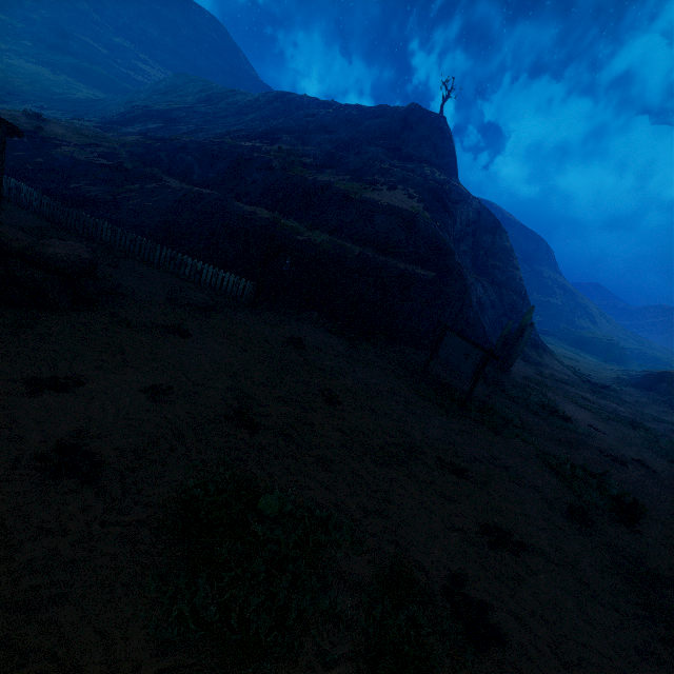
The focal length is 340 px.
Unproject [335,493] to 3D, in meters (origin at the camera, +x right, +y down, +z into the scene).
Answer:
(-0.03, 2.60, 5.59)

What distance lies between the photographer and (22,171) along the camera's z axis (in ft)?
66.4

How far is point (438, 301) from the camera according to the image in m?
18.5

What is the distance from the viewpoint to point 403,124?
126 feet

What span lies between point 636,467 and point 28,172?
33.9 meters

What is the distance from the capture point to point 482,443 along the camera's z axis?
9469 mm

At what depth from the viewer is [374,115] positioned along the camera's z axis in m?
41.1

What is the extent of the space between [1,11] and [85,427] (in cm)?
12530

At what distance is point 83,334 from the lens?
749 centimetres

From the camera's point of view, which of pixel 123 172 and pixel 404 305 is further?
pixel 123 172

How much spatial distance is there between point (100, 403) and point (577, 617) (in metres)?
8.02

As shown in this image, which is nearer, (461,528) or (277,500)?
(277,500)

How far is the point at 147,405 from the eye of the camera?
5.95 metres

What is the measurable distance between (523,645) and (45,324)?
10054 mm

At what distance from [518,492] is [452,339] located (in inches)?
253

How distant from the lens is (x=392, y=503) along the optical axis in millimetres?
5848

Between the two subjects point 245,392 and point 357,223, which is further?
point 357,223

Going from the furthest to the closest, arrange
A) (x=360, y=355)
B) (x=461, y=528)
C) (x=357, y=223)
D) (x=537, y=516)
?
(x=357, y=223)
(x=360, y=355)
(x=537, y=516)
(x=461, y=528)

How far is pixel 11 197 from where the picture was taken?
16.8 metres

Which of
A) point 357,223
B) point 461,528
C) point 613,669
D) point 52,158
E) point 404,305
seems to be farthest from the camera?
point 52,158

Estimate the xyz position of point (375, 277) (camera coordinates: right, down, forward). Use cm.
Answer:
(190, -294, 1667)

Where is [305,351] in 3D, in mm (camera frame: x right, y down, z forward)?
(-1063, 486, 11531)

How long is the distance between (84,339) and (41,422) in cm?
301
